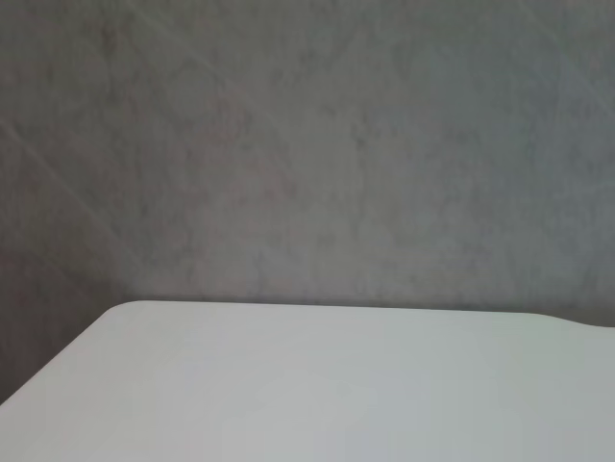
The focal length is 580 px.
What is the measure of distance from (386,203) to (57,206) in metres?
0.30

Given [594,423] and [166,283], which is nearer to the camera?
[594,423]

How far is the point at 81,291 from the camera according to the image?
1.839 feet

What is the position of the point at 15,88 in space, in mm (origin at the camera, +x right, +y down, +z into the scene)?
(-246, -126, 511)

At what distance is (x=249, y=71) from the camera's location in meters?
0.48

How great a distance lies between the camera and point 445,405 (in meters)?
0.37

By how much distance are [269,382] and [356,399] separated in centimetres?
6.2

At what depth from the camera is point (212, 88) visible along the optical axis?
0.49m

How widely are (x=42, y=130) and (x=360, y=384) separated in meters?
0.35

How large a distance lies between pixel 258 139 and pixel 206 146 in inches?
1.81

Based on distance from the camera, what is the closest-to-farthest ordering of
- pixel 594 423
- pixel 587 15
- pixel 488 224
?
pixel 594 423
pixel 587 15
pixel 488 224

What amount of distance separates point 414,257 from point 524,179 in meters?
0.11

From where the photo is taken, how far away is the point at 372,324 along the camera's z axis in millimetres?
491

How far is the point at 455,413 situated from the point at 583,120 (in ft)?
0.85

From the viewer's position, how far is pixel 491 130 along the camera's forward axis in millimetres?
476

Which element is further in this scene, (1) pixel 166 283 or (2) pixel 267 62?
(1) pixel 166 283

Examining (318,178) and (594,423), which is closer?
(594,423)

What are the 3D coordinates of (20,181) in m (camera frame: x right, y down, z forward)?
(-0.253, -0.047, 0.534)

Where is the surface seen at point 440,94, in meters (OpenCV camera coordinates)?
(0.112, -0.111, 0.472)

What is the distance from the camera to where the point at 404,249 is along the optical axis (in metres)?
0.52

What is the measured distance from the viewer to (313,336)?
0.47 m

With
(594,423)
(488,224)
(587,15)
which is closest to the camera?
(594,423)

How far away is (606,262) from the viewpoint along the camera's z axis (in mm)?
501
